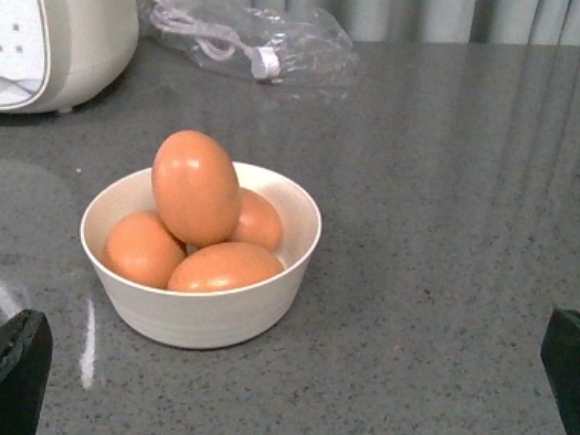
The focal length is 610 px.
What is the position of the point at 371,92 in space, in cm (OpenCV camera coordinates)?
(7.7, -12.1, 58.9)

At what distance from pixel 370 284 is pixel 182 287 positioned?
113 mm

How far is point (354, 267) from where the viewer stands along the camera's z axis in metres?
0.352

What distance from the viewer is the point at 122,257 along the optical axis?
0.958 ft

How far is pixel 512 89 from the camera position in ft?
1.987

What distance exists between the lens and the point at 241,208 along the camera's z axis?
12.89 inches

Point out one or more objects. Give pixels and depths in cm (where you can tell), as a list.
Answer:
- white bowl [206, 313]: 26.6 cm
- topmost egg [196, 186]: 28.6 cm
- cable [266, 61]

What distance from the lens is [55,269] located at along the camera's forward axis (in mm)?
337

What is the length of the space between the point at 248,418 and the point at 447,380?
0.093 meters

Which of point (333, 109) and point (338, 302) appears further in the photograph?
point (333, 109)

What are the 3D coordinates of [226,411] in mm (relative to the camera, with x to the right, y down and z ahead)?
(-27, 83, 262)

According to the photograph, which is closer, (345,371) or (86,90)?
(345,371)

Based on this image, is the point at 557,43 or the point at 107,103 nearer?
the point at 107,103

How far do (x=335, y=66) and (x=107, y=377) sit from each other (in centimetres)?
40.8

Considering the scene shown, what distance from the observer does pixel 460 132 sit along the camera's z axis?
1.697 feet

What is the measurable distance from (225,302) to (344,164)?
0.223 m

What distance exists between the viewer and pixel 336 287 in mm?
335

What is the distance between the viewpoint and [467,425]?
0.264 metres
